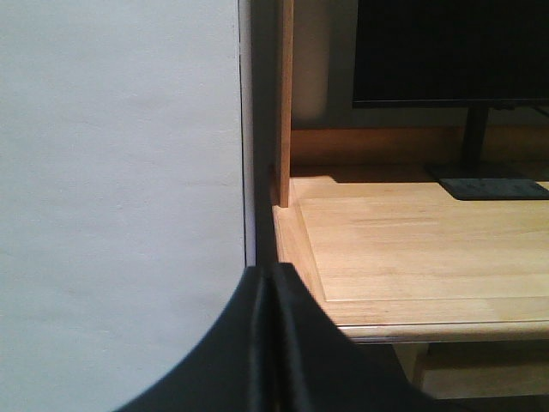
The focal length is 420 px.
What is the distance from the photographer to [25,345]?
805 millimetres

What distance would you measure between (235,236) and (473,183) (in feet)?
1.49

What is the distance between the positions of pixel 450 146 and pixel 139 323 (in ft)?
2.39

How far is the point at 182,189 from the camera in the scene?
2.303 feet

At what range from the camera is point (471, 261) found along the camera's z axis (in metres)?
0.56

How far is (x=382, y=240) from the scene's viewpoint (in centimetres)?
61.4

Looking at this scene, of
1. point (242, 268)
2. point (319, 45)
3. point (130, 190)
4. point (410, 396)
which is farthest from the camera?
point (319, 45)

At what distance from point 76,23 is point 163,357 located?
60.8cm

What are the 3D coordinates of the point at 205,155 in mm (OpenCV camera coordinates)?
(-96, -51, 681)

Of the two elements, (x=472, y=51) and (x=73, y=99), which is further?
(x=472, y=51)

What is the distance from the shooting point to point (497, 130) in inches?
36.11

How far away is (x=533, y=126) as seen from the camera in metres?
0.92

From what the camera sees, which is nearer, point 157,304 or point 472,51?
point 472,51

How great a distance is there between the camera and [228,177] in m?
0.69

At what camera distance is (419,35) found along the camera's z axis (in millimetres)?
694

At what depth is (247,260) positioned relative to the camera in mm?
761

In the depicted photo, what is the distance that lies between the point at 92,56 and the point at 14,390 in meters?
0.68

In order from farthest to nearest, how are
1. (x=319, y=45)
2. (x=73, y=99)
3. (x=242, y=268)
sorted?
(x=319, y=45) > (x=242, y=268) > (x=73, y=99)

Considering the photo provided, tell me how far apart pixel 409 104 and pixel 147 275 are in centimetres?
54.7

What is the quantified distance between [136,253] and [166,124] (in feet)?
0.79

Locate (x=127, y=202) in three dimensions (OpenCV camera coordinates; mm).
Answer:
(-229, 24, 708)

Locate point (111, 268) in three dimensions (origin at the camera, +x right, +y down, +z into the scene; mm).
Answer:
(-270, 142, 753)

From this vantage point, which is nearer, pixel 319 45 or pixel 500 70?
pixel 500 70
